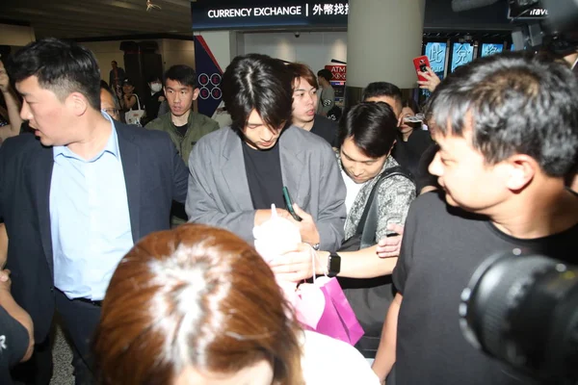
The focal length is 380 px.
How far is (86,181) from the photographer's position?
5.83 ft

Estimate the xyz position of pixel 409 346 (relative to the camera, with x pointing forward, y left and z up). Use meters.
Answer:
(1.15, -0.37, -0.47)

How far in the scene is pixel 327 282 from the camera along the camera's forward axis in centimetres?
135

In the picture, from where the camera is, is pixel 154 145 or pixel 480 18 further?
pixel 480 18

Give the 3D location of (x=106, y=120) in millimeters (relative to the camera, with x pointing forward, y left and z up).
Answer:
(1886, 914, 359)

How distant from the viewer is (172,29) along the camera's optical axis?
16.9 metres

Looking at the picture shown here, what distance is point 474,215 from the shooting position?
1.05 m

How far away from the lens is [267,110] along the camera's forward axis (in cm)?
159

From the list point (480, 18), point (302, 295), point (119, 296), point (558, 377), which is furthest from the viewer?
point (480, 18)

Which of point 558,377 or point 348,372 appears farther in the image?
point 348,372

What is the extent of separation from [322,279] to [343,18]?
7.14 metres

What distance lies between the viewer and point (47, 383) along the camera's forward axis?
218 centimetres

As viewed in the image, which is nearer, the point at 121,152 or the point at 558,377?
the point at 558,377

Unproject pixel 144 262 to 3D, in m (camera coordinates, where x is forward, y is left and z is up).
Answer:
(0.71, 0.27, -0.13)

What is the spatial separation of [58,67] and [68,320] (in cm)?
126

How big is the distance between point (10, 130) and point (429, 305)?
3720mm

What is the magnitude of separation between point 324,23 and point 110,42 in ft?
54.6

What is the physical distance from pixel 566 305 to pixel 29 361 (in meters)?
2.52

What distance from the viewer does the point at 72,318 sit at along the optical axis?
193 cm

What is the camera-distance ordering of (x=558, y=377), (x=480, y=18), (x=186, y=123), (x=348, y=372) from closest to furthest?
(x=558, y=377)
(x=348, y=372)
(x=186, y=123)
(x=480, y=18)

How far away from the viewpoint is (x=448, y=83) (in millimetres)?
974

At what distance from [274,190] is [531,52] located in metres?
1.11

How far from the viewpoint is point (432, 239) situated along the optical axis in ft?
3.53
